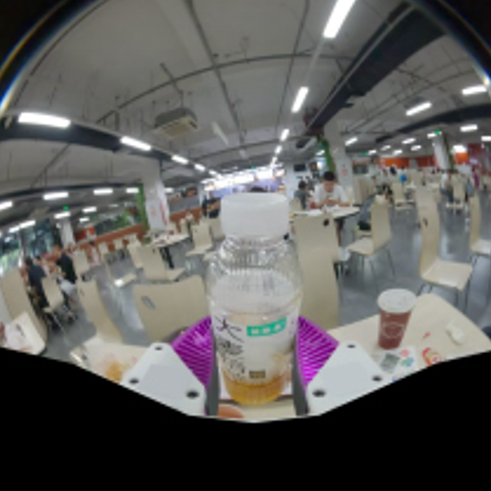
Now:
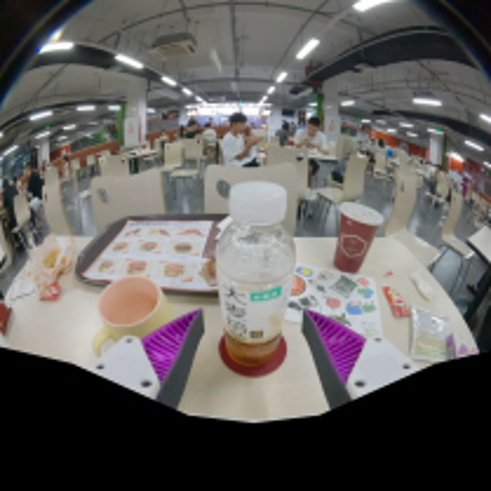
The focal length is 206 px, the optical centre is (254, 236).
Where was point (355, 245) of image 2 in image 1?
[395, 329]
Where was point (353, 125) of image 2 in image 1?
[362, 161]
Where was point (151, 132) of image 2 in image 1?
[174, 212]
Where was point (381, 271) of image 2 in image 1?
[420, 335]
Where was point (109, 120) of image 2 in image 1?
[129, 203]
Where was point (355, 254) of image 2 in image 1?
[396, 335]
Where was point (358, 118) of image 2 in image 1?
[365, 152]
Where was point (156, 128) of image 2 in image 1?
[178, 207]
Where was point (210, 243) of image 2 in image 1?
hidden
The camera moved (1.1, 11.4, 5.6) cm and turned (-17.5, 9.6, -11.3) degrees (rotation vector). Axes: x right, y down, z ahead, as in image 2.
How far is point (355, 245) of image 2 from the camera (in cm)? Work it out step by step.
Match in image 1: (395, 329)
Lens distortion: too large to triangulate
Depth by eye ≈ 34.8 cm
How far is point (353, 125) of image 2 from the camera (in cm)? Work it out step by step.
Match in image 1: (362, 161)
Lens distortion: too large to triangulate
Depth by eye ≈ 632.9 cm
